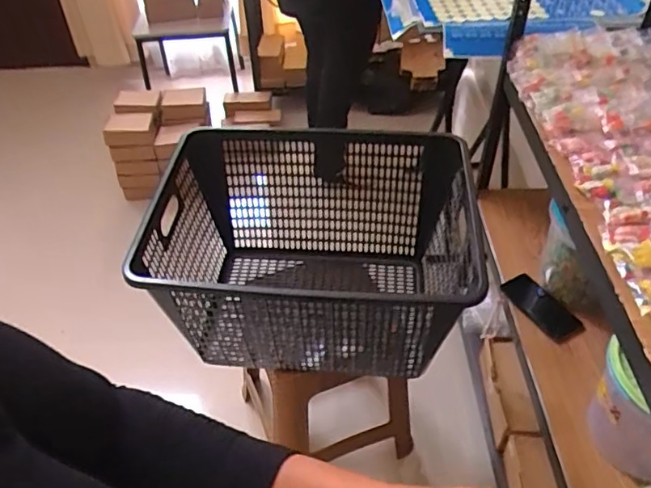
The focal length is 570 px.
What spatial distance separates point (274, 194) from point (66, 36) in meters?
1.680

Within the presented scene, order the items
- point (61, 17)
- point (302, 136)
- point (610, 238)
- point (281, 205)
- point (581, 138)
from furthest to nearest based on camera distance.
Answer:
point (61, 17) → point (281, 205) → point (302, 136) → point (581, 138) → point (610, 238)

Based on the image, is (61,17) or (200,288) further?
(61,17)

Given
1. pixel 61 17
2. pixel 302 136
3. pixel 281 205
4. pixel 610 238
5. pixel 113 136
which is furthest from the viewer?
pixel 61 17

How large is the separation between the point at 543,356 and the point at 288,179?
620 mm

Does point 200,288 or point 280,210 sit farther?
point 280,210

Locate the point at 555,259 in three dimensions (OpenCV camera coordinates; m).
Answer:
(0.452, 0.031, 1.142)

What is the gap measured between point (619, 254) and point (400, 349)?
36.8 cm

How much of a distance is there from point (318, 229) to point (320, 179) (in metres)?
0.133

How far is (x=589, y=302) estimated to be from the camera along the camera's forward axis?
3.623 feet

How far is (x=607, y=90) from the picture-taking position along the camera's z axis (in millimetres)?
1023

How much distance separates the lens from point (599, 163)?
92.1 centimetres

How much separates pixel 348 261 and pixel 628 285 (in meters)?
0.639

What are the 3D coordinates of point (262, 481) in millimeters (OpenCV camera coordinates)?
(-42, 157, 376)

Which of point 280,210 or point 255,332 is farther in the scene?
point 280,210

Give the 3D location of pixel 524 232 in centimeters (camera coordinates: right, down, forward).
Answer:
(46.4, -2.7, 135.0)

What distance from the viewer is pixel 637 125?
3.164ft

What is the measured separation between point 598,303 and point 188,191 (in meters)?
0.806

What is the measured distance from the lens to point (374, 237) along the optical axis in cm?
126.3

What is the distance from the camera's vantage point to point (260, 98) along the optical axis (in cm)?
239.9

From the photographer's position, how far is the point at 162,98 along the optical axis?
78.29 inches

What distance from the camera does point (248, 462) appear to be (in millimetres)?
383

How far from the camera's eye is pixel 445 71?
219.4 centimetres
